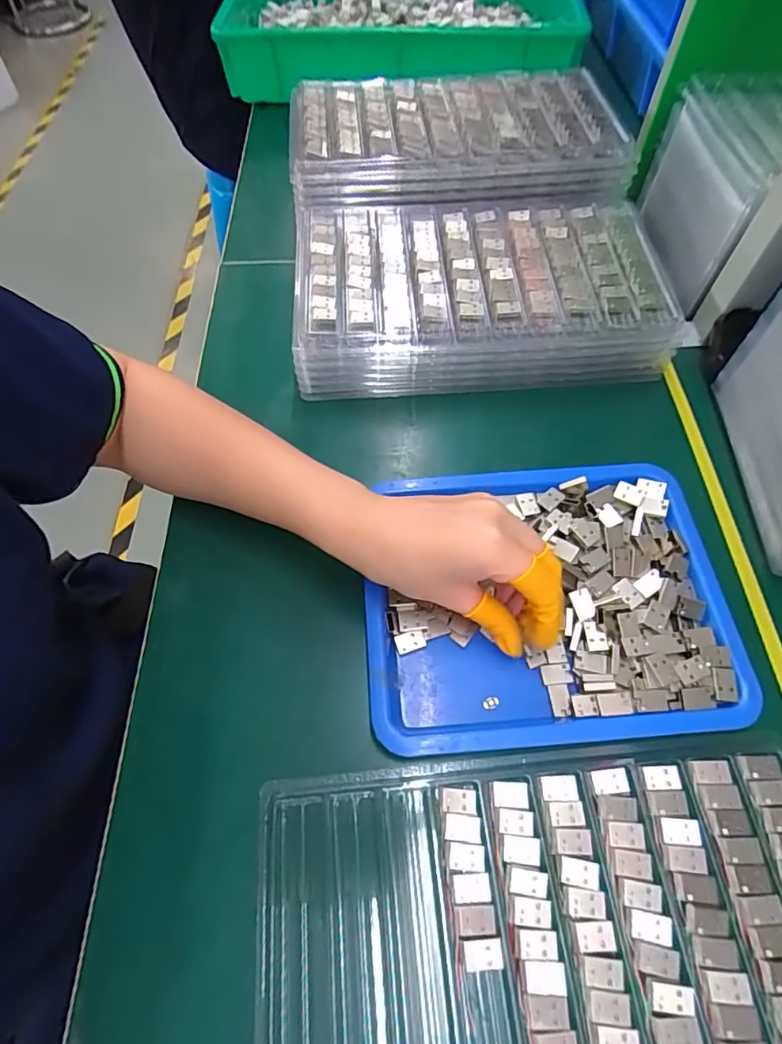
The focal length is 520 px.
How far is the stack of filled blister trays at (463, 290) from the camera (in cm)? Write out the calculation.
Opposite edges: (293, 305), (677, 302)
Real size ≈ 32.7 cm
Size in the image = √((677 − 293)² + (305 − 302)²) = 384 px
Distance = focal length × real size ÷ size in the image = 520 × 32.7 ÷ 384 = 44.3 cm
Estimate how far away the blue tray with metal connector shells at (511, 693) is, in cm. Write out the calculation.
Opposite edges: (366, 659), (751, 661)
Real size ≈ 24.3 cm
Size in the image = √((751 − 366)² + (661 − 659)²) = 385 px
Distance = focal length × real size ÷ size in the image = 520 × 24.3 ÷ 385 = 32.8 cm
